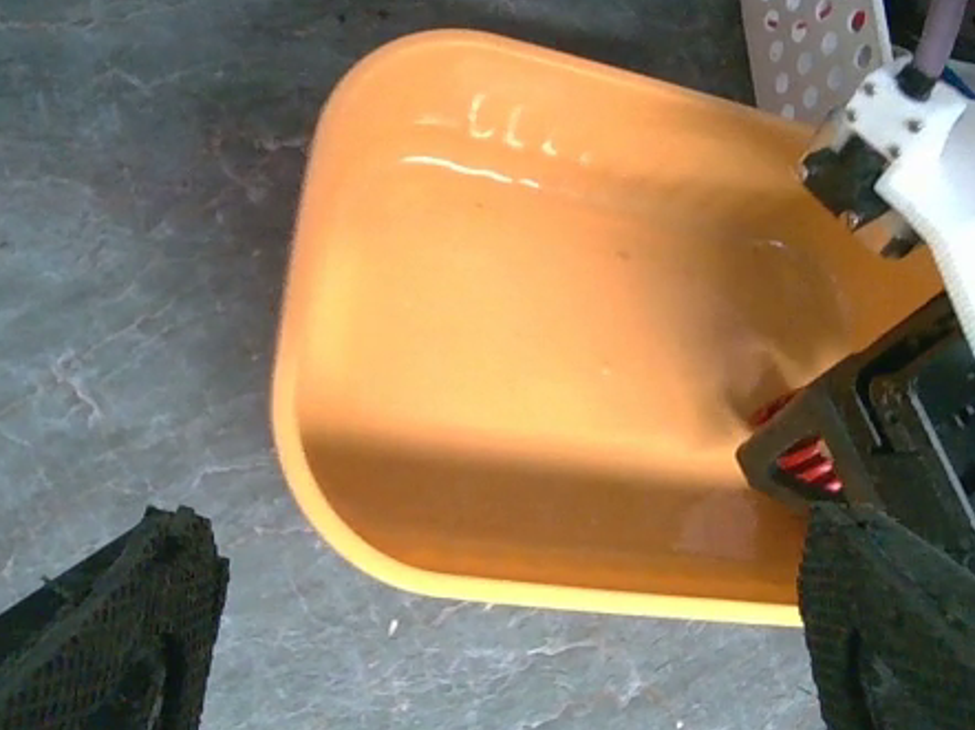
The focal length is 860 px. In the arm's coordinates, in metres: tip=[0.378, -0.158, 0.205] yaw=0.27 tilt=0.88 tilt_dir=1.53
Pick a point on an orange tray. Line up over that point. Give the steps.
Orange tray: at (563, 263)
Spot straight below the gripper: (317, 616)
Offset right in the image: about 0.080 m
Offset up in the image: about 0.125 m
Image right, in the arm's axes = (cos(yaw), sin(yaw)) = (cos(0.27), sin(0.27)) = (0.964, 0.267)
Image up, in the arm's axes = (-sin(yaw), cos(yaw)) = (-0.267, 0.964)
Move = offset right * image right + offset up * image up = 0.080 * (0.964, 0.267) + 0.125 * (-0.267, 0.964) = (0.044, 0.142) m
Target = tip + move = (0.378, -0.158) + (0.044, 0.142) = (0.422, -0.016) m
Length of the move = sqrt(0.044^2 + 0.142^2) = 0.149 m
Lined up before moving (within 0.02 m)? 0.149 >= 0.02, so no
